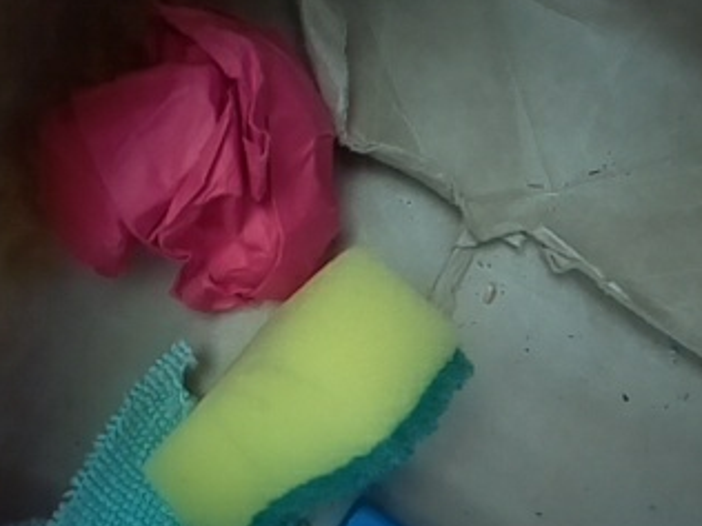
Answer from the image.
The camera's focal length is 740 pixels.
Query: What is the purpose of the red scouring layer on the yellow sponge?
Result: The scouring layer is green, not red; it is for scrubbing.
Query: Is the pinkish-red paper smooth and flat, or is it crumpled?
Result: It is crumpled.
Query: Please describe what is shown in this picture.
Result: The picture shows a crumpled pinkish-red ball, a yellow sponge with a green scouring side, a textured teal cloth and part of a blue object, lying on a dull surface beside creased brownish-grey paper.
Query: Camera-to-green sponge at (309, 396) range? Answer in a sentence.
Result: It's about 4.3 inches away.
